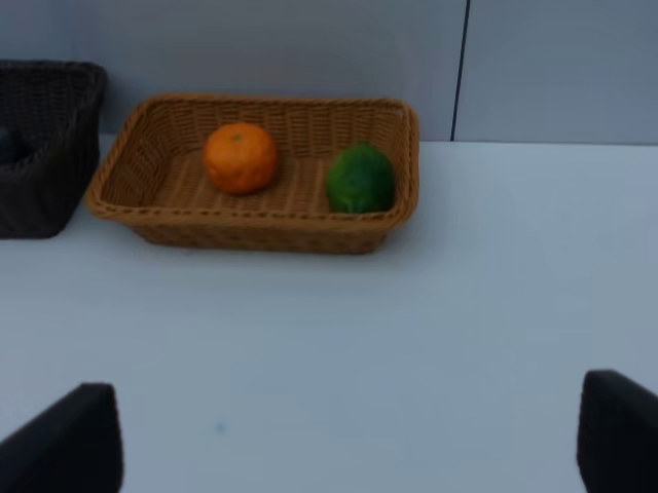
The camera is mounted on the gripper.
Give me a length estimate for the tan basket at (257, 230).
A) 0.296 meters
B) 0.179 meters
A
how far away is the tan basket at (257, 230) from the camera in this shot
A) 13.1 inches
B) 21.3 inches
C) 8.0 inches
B
